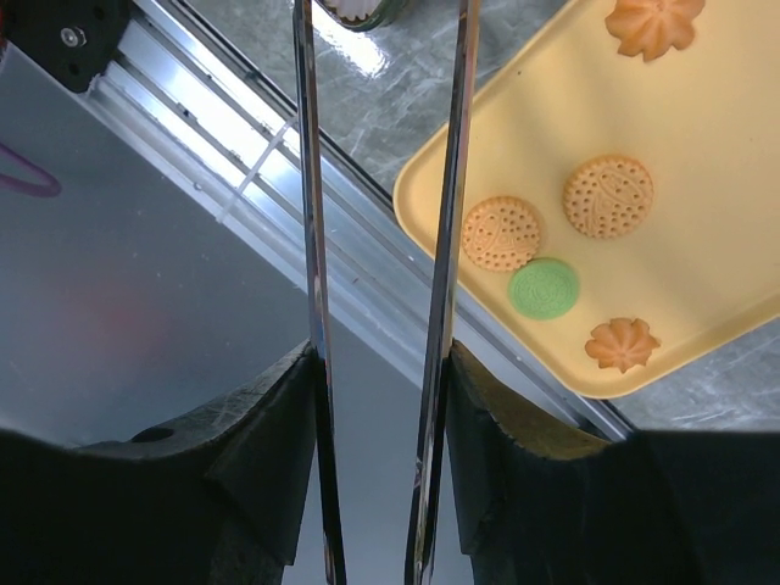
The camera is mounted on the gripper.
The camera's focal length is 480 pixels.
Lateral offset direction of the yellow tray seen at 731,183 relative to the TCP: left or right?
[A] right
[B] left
A
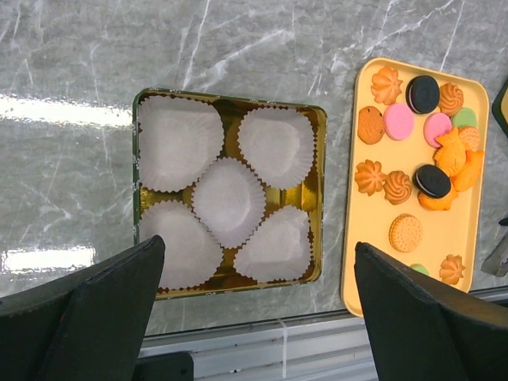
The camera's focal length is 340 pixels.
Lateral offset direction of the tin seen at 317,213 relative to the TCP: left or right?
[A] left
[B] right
B
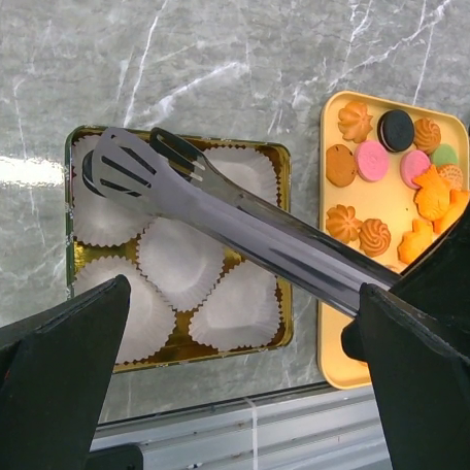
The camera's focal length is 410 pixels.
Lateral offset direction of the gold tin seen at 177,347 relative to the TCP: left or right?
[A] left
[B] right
A
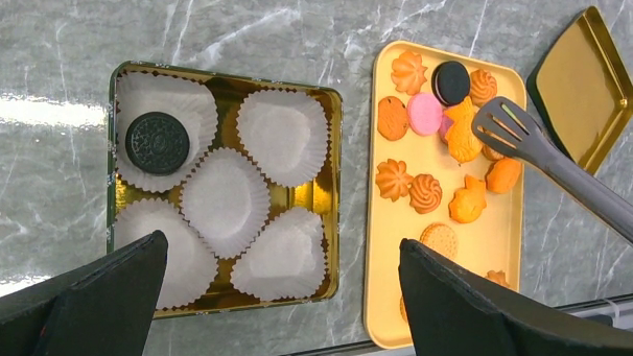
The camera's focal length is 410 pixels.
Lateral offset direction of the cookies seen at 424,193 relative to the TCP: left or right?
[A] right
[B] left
A
